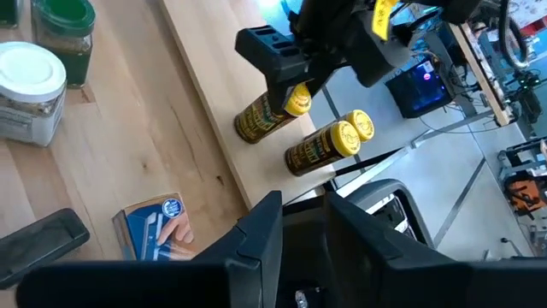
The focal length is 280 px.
Using the camera on the wrist, should the hand be nudged up or down to point right at the green-lidded jar at (63, 17)? Up
Does the white lid appear on the right-hand side relative to the gripper? Answer yes or no. No
The yellow-lidded jar at (333, 145) sits on which side of the fingers, left or right? Right
How far to the left or right of where the gripper is pointing is the green-lidded jar at (63, 17), in cm? Left by 19cm
What's the approach-axis offset to the yellow-lidded jar at (333, 145) from the fingertips, in cm? 25cm
Please report the distance between the lens and the white lid. In cm, please. 21cm
For the gripper to line up with the white lid, what vertical move in the tool frame is needed, in cm? Up by 4cm
